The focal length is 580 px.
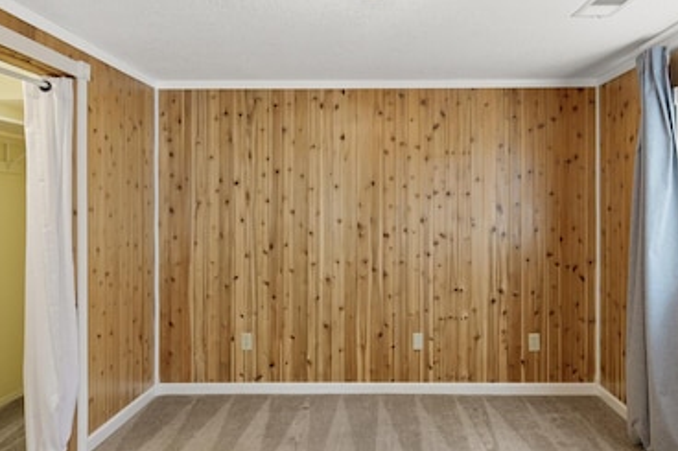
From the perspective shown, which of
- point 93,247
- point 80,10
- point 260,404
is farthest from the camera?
point 260,404

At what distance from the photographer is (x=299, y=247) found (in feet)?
14.5

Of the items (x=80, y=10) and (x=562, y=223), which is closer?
(x=80, y=10)

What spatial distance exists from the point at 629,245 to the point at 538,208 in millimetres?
876

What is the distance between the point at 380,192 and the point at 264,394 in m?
1.73

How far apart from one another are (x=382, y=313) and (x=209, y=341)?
4.33 ft

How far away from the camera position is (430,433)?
360 centimetres

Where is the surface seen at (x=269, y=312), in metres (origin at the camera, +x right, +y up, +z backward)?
(-0.51, -0.65, -4.44)

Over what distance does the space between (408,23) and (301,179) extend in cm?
176

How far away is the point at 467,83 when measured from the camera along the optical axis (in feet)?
13.9

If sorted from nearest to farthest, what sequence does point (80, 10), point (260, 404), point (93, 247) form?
1. point (80, 10)
2. point (93, 247)
3. point (260, 404)

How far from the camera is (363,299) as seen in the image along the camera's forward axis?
4396 millimetres

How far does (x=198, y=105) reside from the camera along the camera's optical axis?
441 centimetres

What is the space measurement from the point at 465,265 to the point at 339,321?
3.38 feet

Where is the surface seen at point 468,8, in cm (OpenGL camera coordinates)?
(62, 103, -265)

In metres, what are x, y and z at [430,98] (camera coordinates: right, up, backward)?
(0.70, 0.96, -4.30)

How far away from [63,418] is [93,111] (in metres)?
1.72

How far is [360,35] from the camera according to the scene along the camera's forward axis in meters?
3.14

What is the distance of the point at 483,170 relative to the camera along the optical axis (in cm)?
430

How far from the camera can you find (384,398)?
4.24 m

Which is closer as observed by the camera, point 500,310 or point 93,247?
point 93,247

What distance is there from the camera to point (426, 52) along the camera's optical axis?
346 cm
